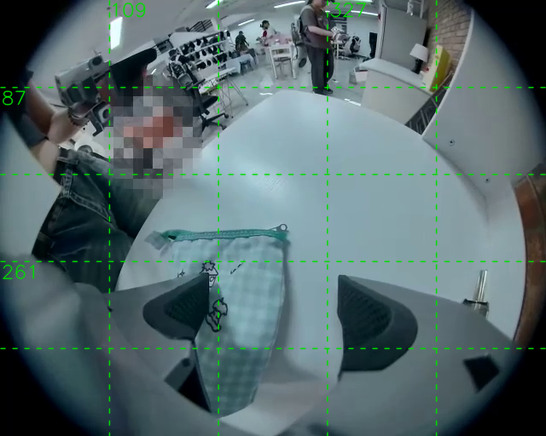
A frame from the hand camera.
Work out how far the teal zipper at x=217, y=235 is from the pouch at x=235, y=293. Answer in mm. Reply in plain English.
The 3D distance between the teal zipper at x=217, y=235 and the pouch at x=235, y=293 comes to 66 millimeters.
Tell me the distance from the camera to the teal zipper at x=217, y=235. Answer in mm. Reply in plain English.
The camera is separated from the teal zipper at x=217, y=235 by 131 millimeters.
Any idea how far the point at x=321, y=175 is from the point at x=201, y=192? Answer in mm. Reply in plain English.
The distance separating the point at x=321, y=175 and the point at x=201, y=192 is roughly 172 millimeters.
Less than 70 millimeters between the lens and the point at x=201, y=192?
no
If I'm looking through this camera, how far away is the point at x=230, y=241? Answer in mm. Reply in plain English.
From the lens, the point at x=230, y=241 is about 125 millimeters away.
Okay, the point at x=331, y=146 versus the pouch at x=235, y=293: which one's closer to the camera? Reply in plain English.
Looking at the point at x=331, y=146 and the pouch at x=235, y=293, what sits nearer the lens is the pouch at x=235, y=293.
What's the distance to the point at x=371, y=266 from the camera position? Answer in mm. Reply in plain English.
Looking through the camera, the point at x=371, y=266 is about 104 millimeters away.
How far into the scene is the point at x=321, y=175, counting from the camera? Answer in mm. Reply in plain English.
Judging by eye, the point at x=321, y=175 is 151 millimeters from the camera.
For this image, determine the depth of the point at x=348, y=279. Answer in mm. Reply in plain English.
The camera is separated from the point at x=348, y=279 by 66 millimeters.
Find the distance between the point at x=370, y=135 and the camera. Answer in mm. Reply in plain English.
The point at x=370, y=135 is at a depth of 162 millimeters.
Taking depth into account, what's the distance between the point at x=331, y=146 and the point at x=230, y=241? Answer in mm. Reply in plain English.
Taking depth into account, the point at x=331, y=146 and the point at x=230, y=241 are 185 millimeters apart.
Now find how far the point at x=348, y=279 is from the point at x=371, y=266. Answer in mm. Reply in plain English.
The estimated distance from the point at x=348, y=279 to the point at x=371, y=266 is 66 millimeters.
